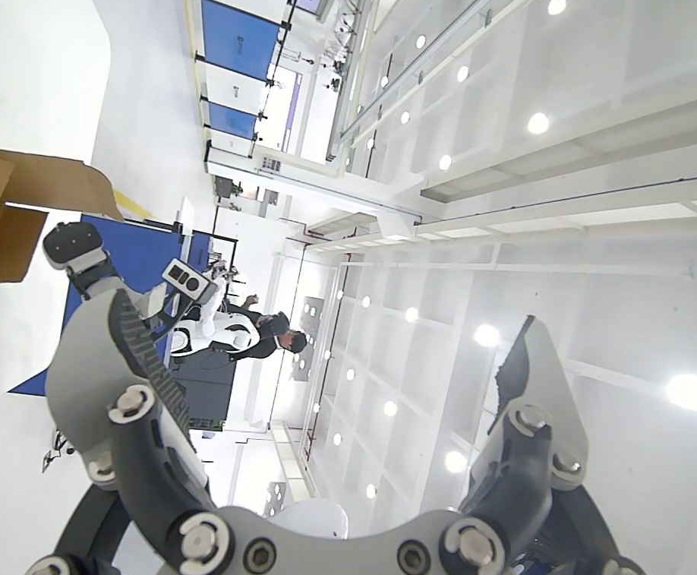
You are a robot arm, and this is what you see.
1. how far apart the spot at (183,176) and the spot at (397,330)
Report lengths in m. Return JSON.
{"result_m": 4.24}
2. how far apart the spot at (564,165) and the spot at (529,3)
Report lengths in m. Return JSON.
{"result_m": 1.88}
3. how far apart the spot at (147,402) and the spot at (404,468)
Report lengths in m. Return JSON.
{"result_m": 6.37}
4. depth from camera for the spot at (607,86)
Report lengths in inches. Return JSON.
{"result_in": 125}
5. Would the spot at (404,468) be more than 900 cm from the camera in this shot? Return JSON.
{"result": false}
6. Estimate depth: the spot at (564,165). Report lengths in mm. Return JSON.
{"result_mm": 3969}
